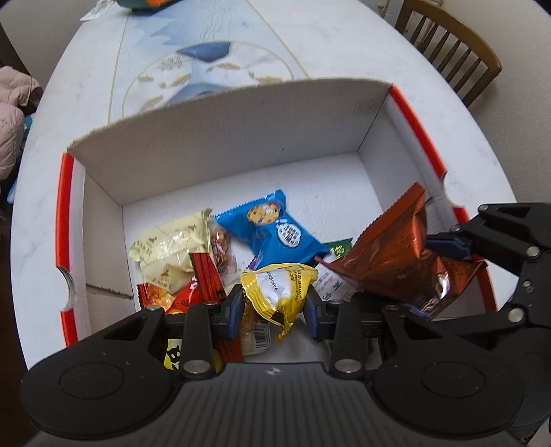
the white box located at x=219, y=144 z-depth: 0.21 m
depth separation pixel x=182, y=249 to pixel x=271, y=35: 0.17 m
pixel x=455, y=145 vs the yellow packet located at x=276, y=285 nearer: The yellow packet located at x=276, y=285
